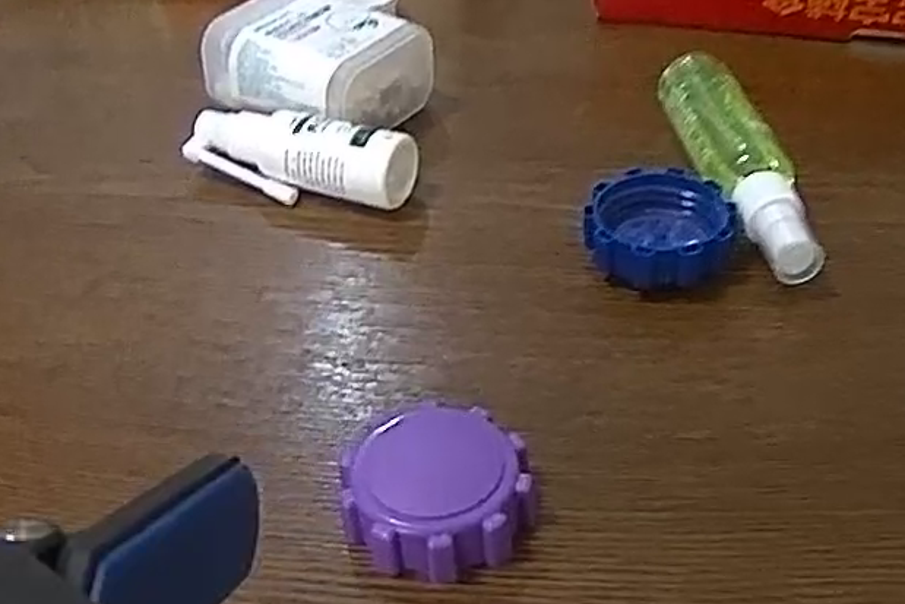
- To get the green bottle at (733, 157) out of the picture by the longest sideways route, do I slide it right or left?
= left
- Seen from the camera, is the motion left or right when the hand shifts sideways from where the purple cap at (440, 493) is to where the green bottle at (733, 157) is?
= right
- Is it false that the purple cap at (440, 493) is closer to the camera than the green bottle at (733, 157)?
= no
